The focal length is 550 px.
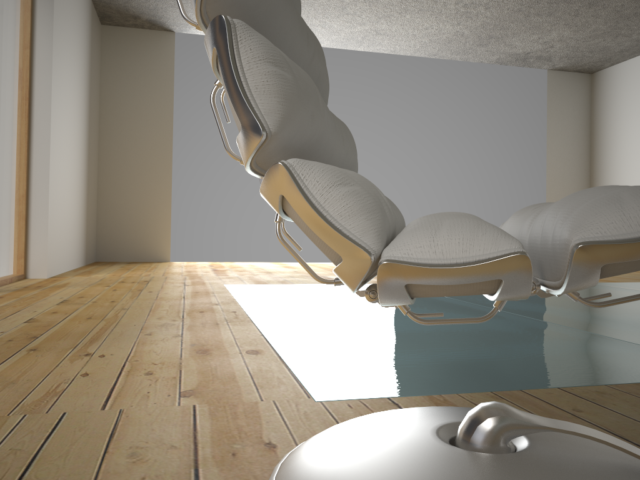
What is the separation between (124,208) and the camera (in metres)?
5.76

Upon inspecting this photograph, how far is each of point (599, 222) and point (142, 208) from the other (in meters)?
5.75

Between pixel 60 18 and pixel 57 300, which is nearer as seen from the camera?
pixel 57 300

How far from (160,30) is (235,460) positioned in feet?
19.1

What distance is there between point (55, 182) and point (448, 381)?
3.42m

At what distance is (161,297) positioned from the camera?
269 centimetres

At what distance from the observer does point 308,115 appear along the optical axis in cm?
56

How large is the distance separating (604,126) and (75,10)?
239 inches

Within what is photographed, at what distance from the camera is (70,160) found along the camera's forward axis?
4337 mm

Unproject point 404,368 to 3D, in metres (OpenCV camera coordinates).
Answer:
(0.20, 0.35, 1.34)

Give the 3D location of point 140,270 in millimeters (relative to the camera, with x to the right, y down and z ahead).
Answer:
(-1472, 386, 4554)

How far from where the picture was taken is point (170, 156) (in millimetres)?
5879

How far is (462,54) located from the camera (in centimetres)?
648

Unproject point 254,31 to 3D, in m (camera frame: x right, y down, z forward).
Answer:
(-0.06, -0.18, 0.51)

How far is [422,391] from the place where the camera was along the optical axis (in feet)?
3.76

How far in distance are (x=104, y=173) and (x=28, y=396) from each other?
16.4ft

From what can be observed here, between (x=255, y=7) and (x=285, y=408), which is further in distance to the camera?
(x=285, y=408)

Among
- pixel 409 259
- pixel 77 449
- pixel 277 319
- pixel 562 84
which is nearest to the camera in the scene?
pixel 409 259

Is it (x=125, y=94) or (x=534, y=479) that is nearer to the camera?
(x=534, y=479)

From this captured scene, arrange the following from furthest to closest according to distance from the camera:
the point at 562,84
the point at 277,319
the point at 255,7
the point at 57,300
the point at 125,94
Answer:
1. the point at 562,84
2. the point at 125,94
3. the point at 57,300
4. the point at 277,319
5. the point at 255,7

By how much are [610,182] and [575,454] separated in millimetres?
6994

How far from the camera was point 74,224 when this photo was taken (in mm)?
4516

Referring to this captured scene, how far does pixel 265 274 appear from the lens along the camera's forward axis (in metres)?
4.30
